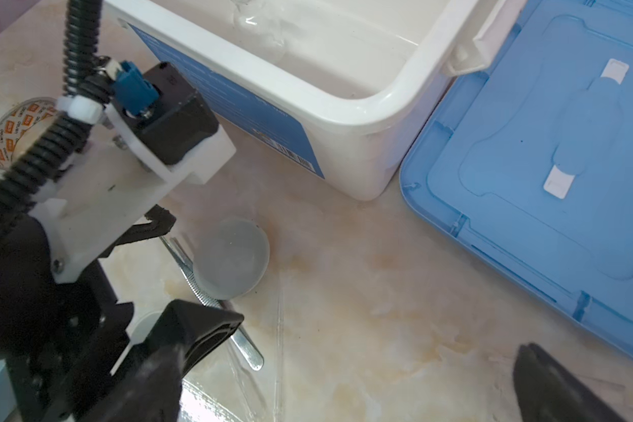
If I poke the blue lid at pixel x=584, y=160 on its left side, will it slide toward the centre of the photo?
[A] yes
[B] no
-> B
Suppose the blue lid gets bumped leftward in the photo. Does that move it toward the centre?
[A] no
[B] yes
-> B
